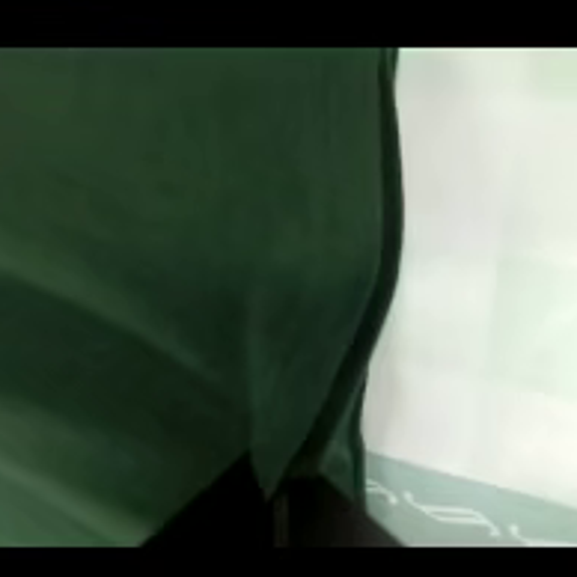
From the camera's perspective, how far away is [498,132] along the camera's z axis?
0.184m

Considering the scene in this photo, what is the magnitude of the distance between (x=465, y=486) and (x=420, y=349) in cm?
5.8

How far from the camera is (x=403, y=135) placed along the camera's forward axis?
192mm

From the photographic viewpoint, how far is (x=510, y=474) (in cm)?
23.2

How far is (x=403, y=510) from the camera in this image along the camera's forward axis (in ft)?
0.843

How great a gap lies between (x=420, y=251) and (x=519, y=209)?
0.030 metres

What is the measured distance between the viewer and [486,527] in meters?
0.247

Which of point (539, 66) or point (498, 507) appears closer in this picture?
point (539, 66)

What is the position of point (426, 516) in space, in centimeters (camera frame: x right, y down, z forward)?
(5.2, 8.6, 25.5)

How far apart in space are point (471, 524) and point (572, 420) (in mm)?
61

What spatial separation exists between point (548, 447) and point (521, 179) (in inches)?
3.54

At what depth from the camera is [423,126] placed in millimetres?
187

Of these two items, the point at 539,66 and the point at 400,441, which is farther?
the point at 400,441

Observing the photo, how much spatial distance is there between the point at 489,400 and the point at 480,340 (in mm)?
22

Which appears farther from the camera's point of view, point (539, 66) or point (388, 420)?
point (388, 420)

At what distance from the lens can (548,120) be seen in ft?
0.583

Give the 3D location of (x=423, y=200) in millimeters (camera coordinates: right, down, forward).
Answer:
(39, -25, 199)

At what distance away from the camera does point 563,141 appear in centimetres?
17.9

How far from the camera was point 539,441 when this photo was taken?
221mm

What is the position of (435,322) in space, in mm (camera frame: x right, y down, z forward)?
(46, 11, 217)

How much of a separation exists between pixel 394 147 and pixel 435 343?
6.5 centimetres
